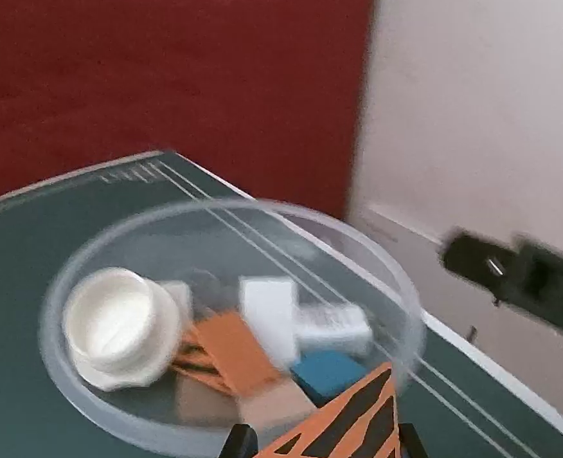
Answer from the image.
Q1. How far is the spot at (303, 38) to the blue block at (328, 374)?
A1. Approx. 0.776 m

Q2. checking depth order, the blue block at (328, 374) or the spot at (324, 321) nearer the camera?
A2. The blue block

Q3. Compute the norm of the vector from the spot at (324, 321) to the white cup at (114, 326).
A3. Approx. 0.127 m

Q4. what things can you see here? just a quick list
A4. clear bowl, round white item, white pieces, orange, blue and brown blocks, black object, gripper finger

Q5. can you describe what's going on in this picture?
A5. a clear bowl full of small items sits on a dark green surface with pale lines, with an orange and black gripper finger poking in at the bottom. inside are a round white piece, some white pieces, and orange, blue and brown blocks. behind it there's a dark red surface and a pale wall, and a blurry black object is off to the right.

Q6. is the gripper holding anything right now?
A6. nothing that can be seen

